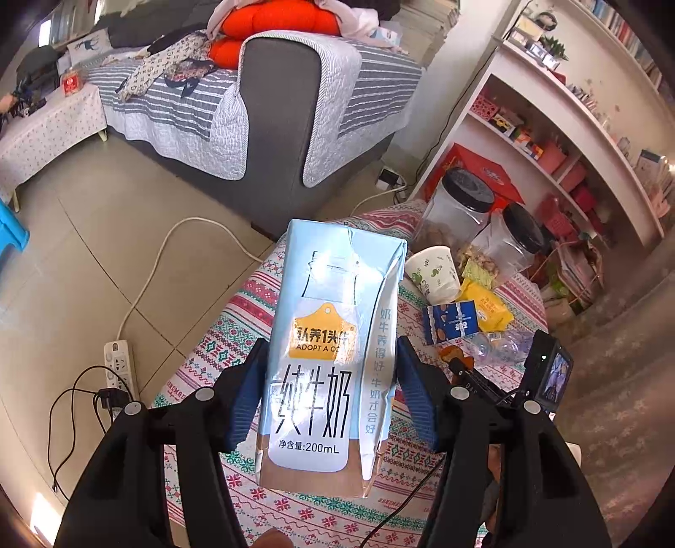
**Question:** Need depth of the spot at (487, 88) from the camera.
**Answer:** 642 millimetres

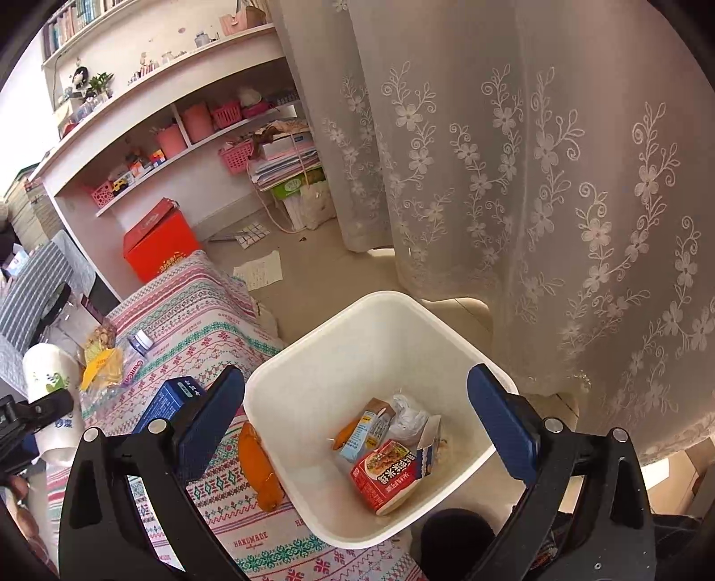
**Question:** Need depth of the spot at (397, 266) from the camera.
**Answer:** 583 millimetres

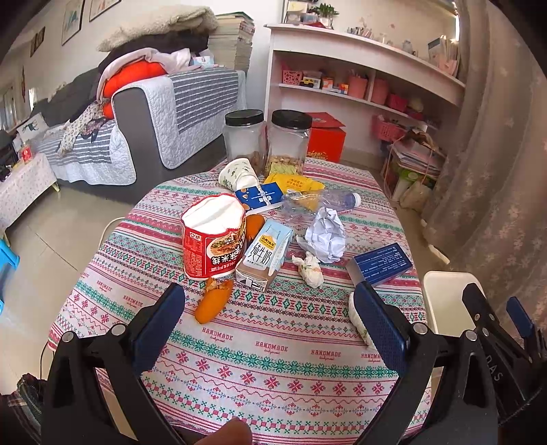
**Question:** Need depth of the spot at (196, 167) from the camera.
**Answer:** 788 millimetres

